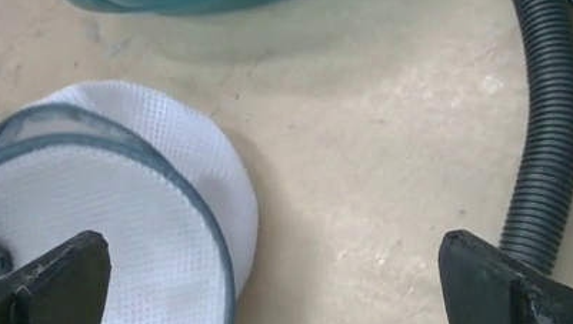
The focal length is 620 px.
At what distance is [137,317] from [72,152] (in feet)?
0.299

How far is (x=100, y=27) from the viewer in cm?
50.5

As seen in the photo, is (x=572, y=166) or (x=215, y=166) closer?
(x=572, y=166)

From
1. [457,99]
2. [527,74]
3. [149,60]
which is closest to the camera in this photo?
[527,74]

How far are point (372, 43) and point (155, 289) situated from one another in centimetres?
18.6

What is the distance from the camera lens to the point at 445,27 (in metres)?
0.348

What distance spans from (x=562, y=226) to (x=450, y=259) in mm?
148

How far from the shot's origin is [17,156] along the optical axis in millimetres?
308

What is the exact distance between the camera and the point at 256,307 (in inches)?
13.72

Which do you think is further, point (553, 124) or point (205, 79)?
point (205, 79)

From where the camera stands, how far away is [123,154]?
0.306m

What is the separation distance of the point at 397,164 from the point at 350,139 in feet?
0.111

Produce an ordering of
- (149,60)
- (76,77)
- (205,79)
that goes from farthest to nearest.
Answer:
(76,77) > (149,60) > (205,79)

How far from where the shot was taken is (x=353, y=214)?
0.337 m

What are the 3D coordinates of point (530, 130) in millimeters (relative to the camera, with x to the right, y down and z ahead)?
(113, -14, 287)

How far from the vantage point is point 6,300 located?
0.316ft

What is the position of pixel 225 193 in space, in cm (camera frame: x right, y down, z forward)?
(-3.3, 1.7, 33.6)

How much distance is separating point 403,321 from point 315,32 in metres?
0.187

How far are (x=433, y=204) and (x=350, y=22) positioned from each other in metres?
0.130

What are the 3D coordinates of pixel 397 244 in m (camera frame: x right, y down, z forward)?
(0.057, 0.043, 0.319)

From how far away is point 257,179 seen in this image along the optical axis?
377 mm

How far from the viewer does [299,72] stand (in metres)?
0.388

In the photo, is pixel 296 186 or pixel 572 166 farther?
pixel 296 186
